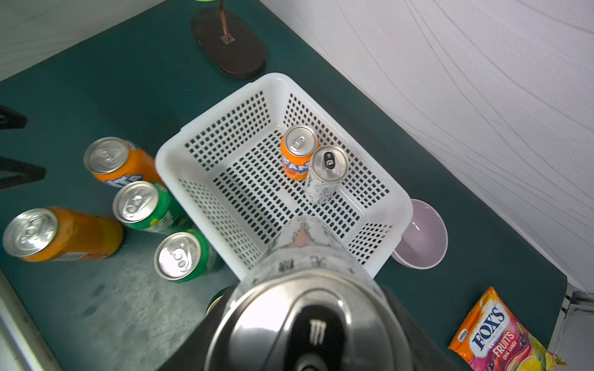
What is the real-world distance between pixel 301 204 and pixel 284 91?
212 millimetres

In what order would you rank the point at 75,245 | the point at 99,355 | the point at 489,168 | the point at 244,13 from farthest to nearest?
the point at 244,13 > the point at 489,168 > the point at 99,355 > the point at 75,245

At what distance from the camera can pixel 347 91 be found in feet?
1.775

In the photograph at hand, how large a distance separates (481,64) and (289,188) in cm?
38.7

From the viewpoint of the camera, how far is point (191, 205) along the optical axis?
1.002 ft

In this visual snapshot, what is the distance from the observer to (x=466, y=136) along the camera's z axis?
0.428 metres

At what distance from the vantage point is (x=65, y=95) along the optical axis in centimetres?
44.5

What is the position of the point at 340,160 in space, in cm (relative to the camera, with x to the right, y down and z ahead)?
(5.4, -2.8, 29.9)

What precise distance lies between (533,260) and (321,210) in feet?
1.570

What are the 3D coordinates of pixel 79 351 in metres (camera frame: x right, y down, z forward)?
(-0.341, 0.242, 0.319)

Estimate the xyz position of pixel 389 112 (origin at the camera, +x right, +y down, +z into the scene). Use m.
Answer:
(0.220, -0.164, 0.529)

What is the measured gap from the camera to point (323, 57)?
0.570 meters

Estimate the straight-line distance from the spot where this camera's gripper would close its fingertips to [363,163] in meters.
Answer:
0.297

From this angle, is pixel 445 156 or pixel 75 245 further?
pixel 445 156

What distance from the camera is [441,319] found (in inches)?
15.56

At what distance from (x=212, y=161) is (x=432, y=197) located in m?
0.479

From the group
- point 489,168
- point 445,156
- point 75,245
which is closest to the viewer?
point 75,245

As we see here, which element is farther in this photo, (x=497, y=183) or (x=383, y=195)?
(x=497, y=183)

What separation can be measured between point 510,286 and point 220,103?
66.2 centimetres

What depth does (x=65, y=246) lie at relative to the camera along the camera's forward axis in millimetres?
275

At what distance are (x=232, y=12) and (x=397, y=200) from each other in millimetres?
637

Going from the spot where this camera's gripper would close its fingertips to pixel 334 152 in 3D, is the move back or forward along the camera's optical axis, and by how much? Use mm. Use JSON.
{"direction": "forward", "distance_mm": 206}

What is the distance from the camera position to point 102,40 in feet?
1.650

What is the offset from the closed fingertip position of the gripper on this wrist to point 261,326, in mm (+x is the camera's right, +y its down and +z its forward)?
(-12, -14, -39)

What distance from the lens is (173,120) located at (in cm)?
45.8

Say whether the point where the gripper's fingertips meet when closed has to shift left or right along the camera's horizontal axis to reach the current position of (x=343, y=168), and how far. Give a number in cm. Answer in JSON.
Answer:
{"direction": "right", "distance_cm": 5.7}

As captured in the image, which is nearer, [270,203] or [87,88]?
[270,203]
